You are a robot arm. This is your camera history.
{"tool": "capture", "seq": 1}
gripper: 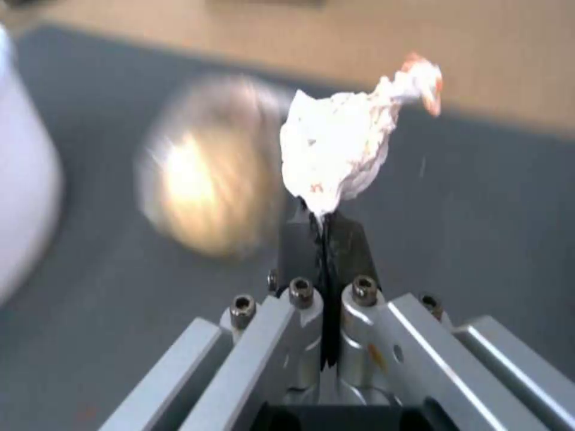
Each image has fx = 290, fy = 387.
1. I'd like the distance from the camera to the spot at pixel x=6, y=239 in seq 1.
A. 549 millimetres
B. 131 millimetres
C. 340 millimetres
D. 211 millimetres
D.
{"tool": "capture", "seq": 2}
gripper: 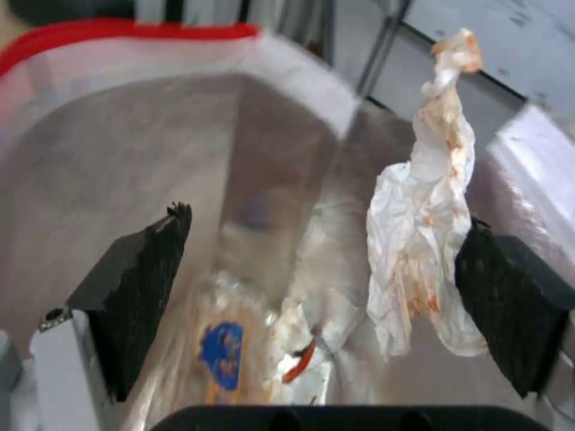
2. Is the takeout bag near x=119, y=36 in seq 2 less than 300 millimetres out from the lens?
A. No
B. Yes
B.
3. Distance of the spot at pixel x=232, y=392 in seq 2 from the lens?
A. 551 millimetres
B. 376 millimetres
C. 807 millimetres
B.
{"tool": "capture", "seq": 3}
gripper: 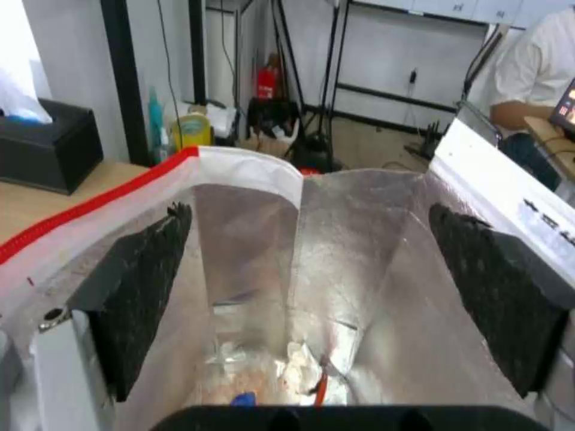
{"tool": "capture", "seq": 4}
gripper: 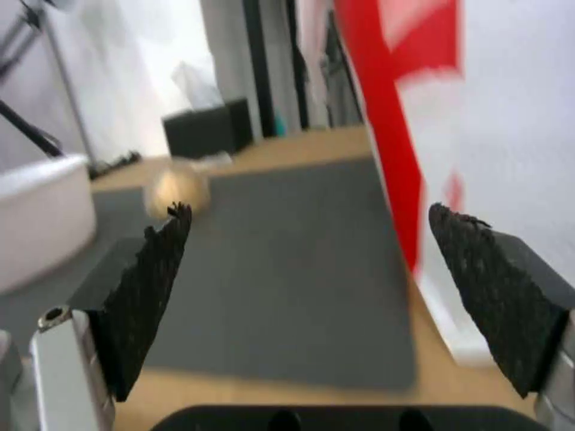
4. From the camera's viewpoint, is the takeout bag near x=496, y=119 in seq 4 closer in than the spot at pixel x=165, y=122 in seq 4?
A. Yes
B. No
A.
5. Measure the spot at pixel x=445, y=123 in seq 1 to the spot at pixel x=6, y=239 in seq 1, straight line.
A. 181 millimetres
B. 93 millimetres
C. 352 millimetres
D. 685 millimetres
C.
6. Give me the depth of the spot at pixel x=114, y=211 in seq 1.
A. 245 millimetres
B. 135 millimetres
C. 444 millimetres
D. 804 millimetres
A.
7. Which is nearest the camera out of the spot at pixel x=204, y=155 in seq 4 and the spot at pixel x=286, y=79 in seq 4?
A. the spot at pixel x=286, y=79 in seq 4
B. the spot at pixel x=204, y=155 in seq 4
B.
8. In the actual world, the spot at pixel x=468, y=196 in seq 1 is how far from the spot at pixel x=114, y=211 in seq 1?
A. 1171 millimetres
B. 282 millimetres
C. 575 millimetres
B.
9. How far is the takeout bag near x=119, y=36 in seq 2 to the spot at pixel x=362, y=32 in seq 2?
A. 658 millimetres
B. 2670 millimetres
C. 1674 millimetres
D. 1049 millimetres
B.
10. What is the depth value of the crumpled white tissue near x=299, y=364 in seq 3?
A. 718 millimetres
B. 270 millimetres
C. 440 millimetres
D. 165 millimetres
C.
